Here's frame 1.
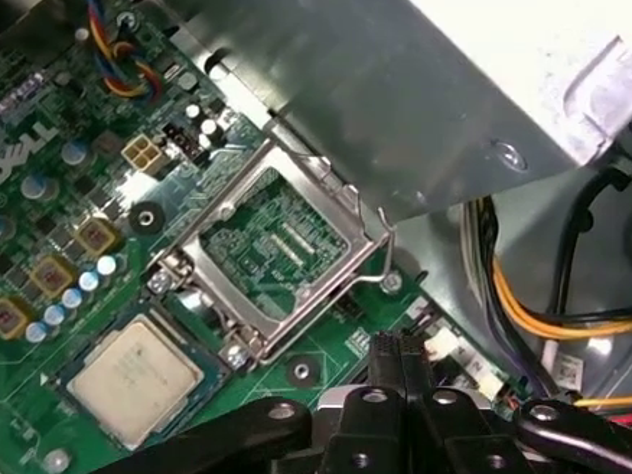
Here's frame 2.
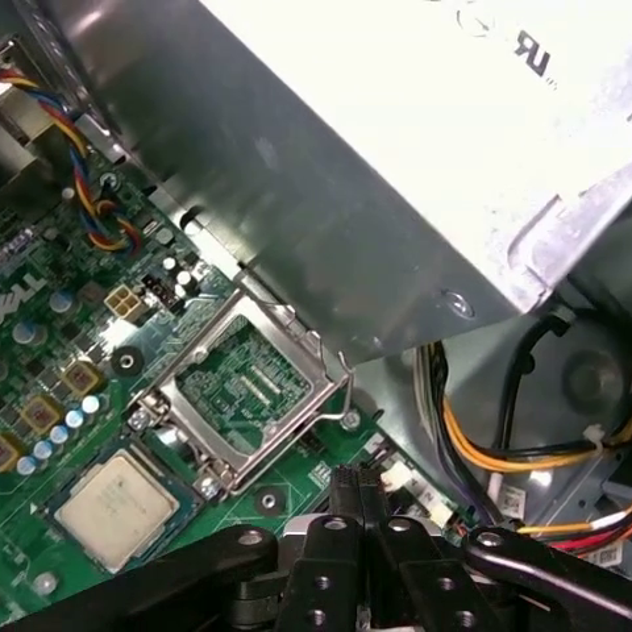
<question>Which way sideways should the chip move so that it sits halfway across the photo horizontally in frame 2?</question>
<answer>Right.</answer>
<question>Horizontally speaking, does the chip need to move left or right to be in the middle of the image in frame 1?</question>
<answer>Right.</answer>
